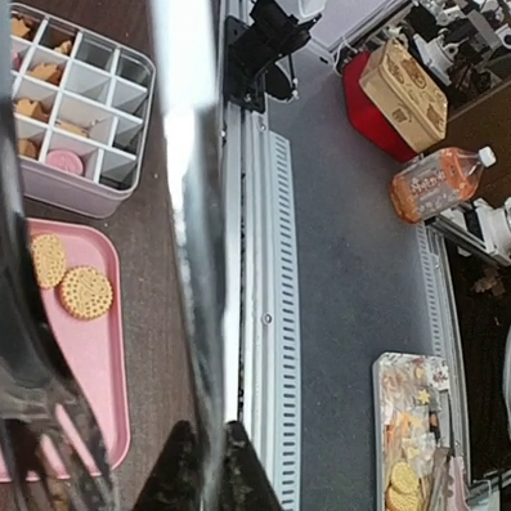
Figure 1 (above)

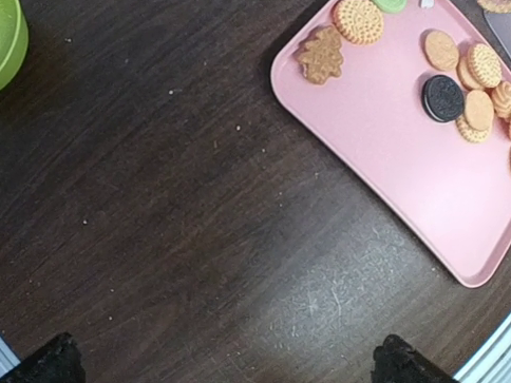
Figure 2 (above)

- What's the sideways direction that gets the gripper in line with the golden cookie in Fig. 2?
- right
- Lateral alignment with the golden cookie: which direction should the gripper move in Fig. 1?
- left
